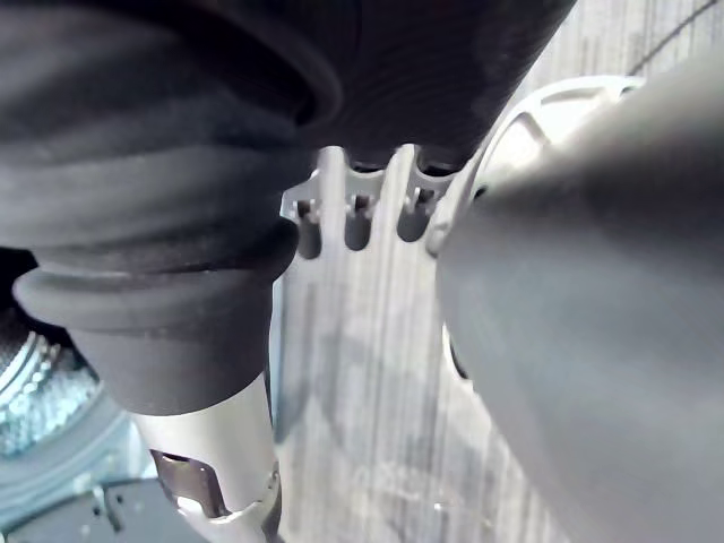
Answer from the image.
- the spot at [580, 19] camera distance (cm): 52.4
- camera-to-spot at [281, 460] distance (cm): 74.5
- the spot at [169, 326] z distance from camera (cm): 5.4
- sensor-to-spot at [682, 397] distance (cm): 7.5
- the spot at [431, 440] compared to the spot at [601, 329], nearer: spot at [601, 329]
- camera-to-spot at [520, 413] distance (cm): 11.9
